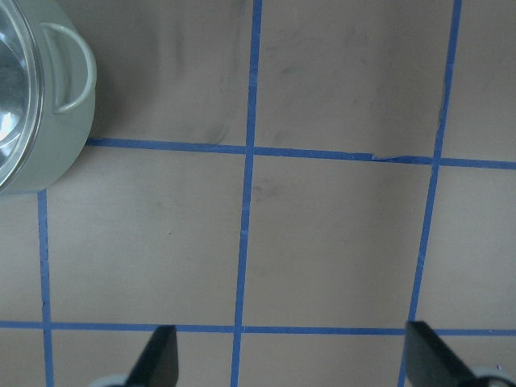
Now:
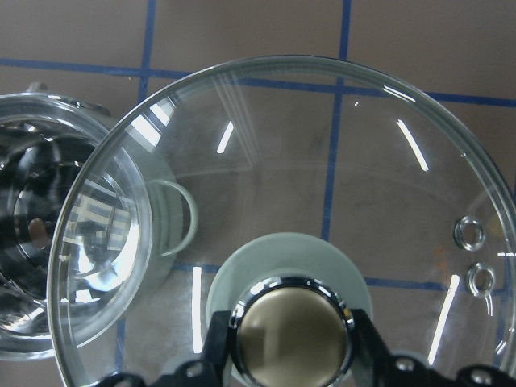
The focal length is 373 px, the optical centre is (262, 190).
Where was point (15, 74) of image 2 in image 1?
out of view
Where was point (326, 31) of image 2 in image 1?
out of view
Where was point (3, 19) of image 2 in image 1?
out of view
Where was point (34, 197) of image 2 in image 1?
out of view
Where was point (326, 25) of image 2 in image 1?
out of view
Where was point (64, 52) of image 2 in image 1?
out of view
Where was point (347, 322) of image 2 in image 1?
moved
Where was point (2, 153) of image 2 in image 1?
out of view
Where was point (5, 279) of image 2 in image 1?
out of view
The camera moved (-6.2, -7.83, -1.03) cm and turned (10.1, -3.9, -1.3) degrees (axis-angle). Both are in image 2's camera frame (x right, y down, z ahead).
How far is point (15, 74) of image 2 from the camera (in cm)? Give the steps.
In image 1: out of view, so can't triangulate
Estimated depth ≈ 45.6 cm
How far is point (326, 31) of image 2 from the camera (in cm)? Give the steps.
In image 1: out of view, so can't triangulate
Estimated depth ≈ 45.7 cm
